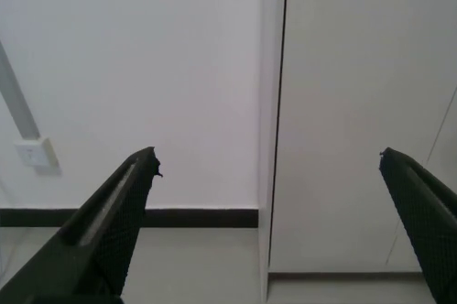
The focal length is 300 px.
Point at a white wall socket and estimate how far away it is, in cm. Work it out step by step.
Position in the image: (34, 149)
Endpoints: (20, 156), (53, 151)
Size in pixels = √((53 - 20)² + (156 - 151)²) = 33 px
Physical size ≈ 5.8 cm
Depth = focal length · physical size / size in pixels = 300 · 5.8 / 33 = 52.7 cm
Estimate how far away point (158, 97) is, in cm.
51.3
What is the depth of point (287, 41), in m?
0.28
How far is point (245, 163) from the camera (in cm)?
58.3
